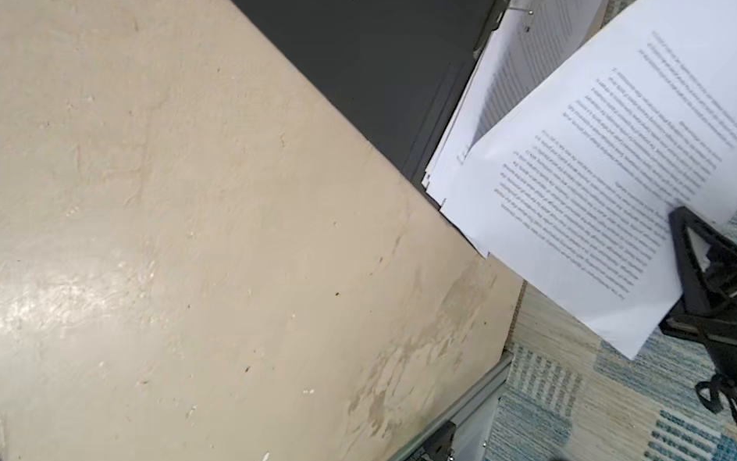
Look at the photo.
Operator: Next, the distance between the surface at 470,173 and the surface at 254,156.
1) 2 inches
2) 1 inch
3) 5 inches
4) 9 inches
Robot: 4
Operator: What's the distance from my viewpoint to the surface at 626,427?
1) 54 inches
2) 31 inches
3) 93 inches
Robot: 2
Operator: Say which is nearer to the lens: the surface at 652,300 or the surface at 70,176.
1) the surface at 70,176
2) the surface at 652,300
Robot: 1
